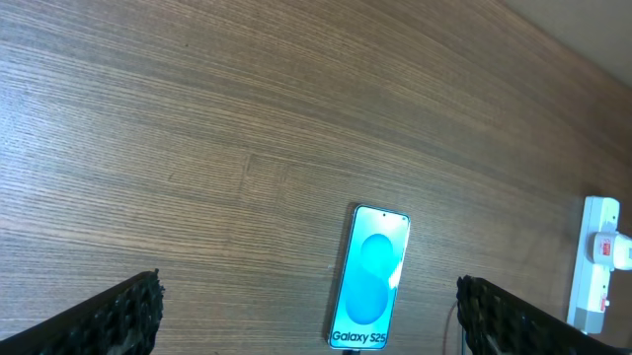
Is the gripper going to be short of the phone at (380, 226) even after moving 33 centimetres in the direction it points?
nope
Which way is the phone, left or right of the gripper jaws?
right
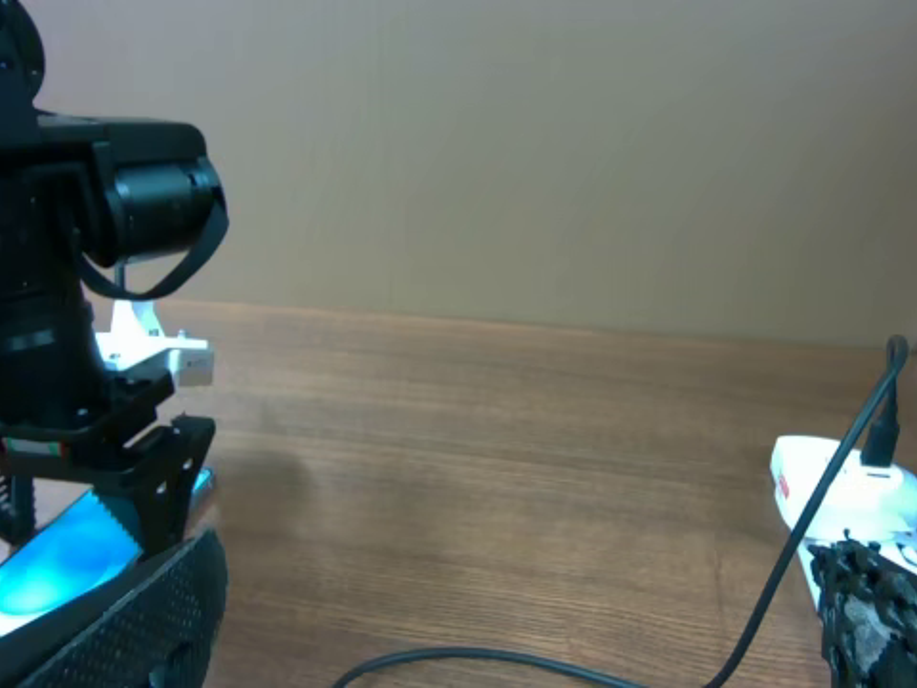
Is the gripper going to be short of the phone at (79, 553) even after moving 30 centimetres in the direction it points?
nope
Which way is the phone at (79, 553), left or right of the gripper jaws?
left
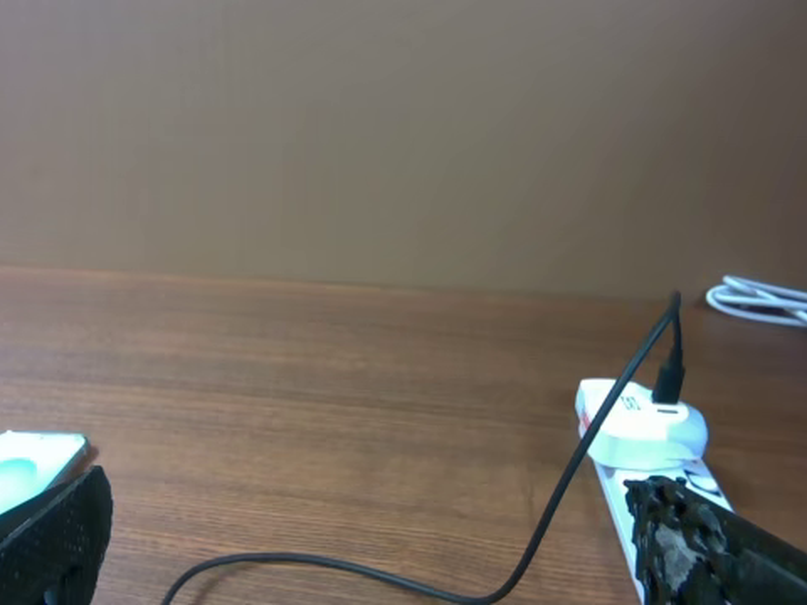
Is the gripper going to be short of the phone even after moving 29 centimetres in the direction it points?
nope
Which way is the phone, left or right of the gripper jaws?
left
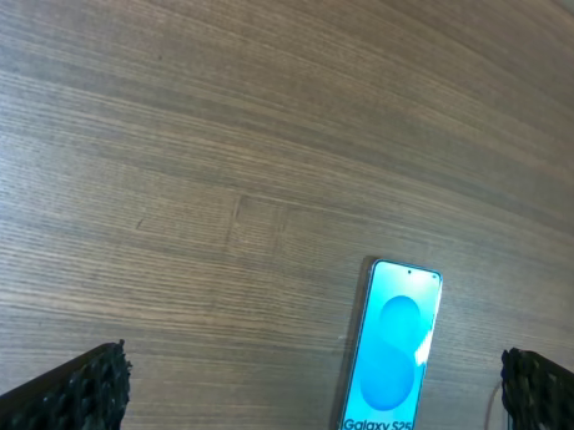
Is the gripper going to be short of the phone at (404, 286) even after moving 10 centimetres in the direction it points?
yep
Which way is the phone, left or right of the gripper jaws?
right
